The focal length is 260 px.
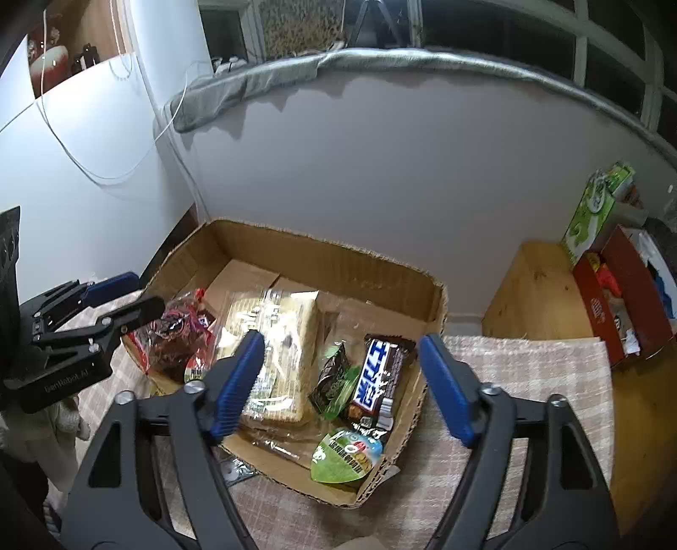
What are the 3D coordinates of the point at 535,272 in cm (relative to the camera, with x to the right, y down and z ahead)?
(50.2, 1.3, 53.3)

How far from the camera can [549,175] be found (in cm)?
43.5

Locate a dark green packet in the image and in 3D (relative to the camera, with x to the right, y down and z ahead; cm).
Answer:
(334,379), at (-0.3, 8.0, 17.5)

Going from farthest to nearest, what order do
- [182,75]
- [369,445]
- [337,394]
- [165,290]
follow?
[182,75], [165,290], [337,394], [369,445]

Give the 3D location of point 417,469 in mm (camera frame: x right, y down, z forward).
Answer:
(58, 150, 143)

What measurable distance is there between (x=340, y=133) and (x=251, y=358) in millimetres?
504

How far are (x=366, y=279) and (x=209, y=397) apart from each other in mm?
169

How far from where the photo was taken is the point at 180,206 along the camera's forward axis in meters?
0.64

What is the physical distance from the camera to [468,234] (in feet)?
2.03

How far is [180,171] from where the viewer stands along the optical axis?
610 millimetres

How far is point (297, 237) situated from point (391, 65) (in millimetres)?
386

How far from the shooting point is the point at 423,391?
0.426 ft

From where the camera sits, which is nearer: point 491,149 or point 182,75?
point 491,149

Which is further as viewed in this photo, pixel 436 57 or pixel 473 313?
pixel 473 313

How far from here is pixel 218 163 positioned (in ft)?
1.92

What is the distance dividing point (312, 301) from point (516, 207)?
0.59m

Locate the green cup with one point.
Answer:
(347, 459)

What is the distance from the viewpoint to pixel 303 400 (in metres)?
0.16

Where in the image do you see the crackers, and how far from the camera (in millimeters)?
[279, 360], 178 millimeters

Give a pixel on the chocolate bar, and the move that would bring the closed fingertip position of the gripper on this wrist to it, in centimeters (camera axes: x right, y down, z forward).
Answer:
[379,377], offset (2.7, 4.1, 4.3)

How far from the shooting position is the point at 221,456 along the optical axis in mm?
159
